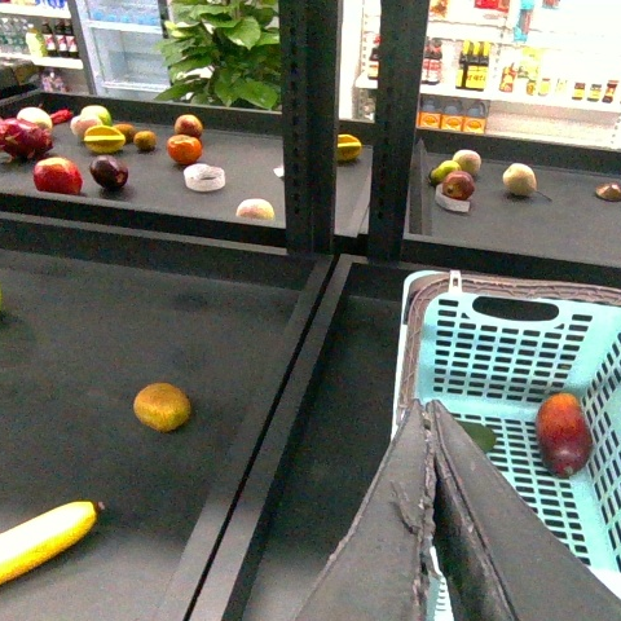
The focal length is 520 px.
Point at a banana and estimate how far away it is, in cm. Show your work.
Position in the image: (17, 551)
Endpoints: (17, 526), (35, 569)
Apparent size = √((35 - 17)² + (569 - 526)²) = 47 px
Physical size ≈ 4.6 cm
Distance = focal length · physical size / apparent size = 520 · 4.6 / 47 = 50.9 cm
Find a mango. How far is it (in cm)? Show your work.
Position in the image: (562, 434)
Endpoints: (550, 396), (575, 472)
Apparent size = √((575 - 550)² + (472 - 396)²) = 80 px
Physical size ≈ 10.1 cm
Distance = focal length · physical size / apparent size = 520 · 10.1 / 80 = 65.7 cm
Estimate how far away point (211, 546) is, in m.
0.473
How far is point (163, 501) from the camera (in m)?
0.578
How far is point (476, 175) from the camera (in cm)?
157.3
